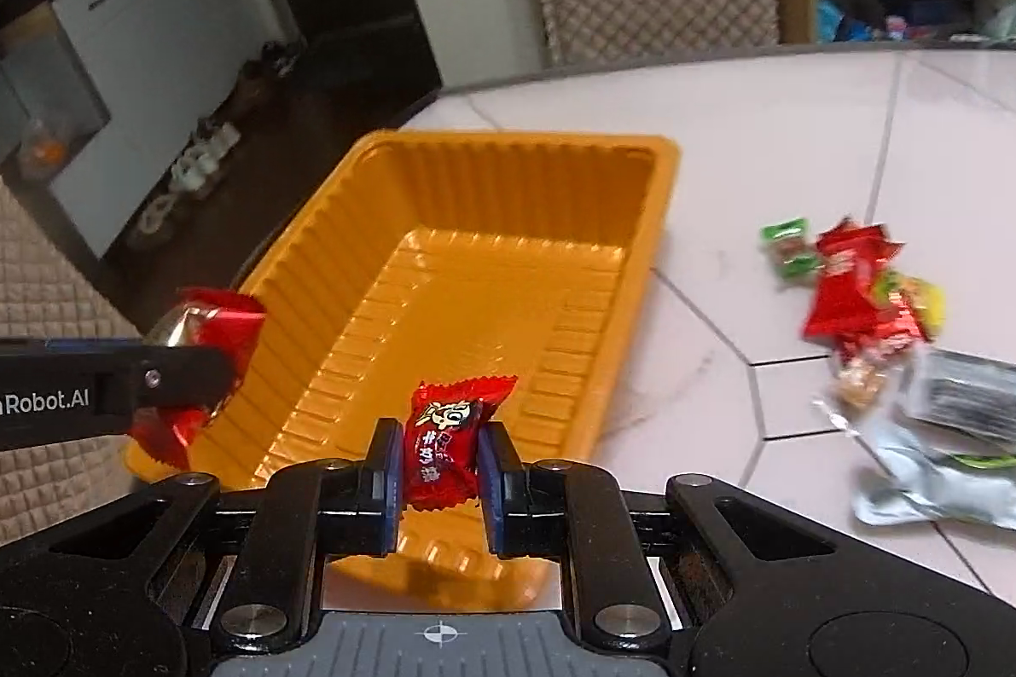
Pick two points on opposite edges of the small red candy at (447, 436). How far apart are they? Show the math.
Physical size ≈ 3.3 cm
Edge pixels: (422, 511), (468, 378)
Size in the image = √((468 - 422)² + (511 - 378)²) = 141 px
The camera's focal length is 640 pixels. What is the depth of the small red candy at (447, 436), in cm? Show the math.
Distance from the camera = focal length · physical size / size in the image = 640 · 3.3 / 141 = 15.0 cm
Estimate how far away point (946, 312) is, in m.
0.273
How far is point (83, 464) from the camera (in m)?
0.818
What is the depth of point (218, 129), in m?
2.419
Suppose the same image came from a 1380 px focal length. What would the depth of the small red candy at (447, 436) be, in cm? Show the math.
Distance from the camera = focal length · physical size / size in the image = 1380 · 3.3 / 141 = 32.3 cm
